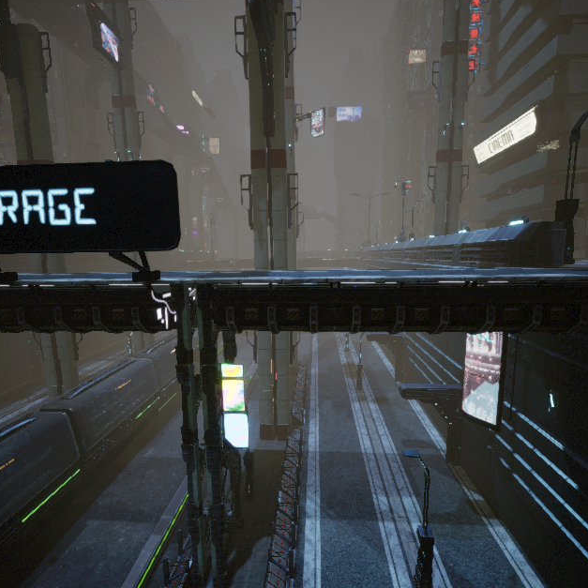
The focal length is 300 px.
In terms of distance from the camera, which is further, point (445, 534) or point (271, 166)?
point (271, 166)

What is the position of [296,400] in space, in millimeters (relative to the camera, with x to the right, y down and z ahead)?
(242, 9007, 25220)

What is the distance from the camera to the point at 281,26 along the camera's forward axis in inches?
692

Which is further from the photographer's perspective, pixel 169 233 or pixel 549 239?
pixel 549 239

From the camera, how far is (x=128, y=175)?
6982 millimetres

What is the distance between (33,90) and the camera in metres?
19.3

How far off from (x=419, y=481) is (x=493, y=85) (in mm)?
41716

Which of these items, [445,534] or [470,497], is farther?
[470,497]

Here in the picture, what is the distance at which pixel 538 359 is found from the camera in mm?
11599

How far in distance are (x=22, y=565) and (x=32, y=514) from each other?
8.38ft

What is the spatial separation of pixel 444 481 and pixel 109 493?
19566mm

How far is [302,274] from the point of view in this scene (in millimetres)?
10650

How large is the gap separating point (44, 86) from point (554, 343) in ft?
101

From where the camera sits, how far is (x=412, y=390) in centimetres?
1764

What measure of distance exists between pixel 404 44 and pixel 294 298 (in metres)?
85.8

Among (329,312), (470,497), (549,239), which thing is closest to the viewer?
(329,312)

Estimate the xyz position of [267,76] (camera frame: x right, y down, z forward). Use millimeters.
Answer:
(-1493, -12400, 17183)

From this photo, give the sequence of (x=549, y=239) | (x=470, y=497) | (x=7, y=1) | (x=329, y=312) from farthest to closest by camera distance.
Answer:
(x=7, y=1)
(x=470, y=497)
(x=549, y=239)
(x=329, y=312)

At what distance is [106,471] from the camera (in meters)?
19.7

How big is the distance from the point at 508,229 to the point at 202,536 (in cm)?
1918

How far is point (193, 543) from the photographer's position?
11.4 m

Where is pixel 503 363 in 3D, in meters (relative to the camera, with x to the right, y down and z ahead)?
(9.24, 3.07, 13.16)

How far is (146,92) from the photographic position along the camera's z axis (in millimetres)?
50931
